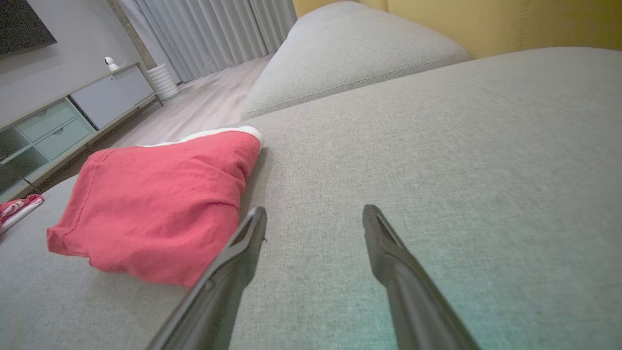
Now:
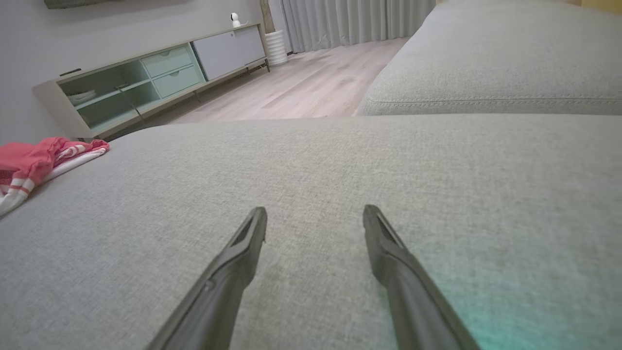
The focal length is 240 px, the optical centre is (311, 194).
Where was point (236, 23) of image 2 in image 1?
[113, 66]
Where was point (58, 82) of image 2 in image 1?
out of view
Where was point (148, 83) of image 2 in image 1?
[31, 149]
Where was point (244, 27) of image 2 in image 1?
[123, 69]
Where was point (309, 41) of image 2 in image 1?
[195, 69]
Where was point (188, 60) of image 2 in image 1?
[70, 114]
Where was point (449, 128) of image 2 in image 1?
[264, 118]
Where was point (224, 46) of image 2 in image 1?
[106, 91]
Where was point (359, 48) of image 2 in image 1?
[246, 66]
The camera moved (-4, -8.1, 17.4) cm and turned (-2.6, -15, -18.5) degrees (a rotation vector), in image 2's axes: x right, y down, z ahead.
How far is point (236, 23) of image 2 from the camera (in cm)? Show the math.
In image 1: (113, 66)
Lens distortion: too large to triangulate
Depth ~ 242.3 cm
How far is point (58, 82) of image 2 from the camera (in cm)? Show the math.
In image 1: out of view, so can't triangulate
Depth ~ 128.6 cm
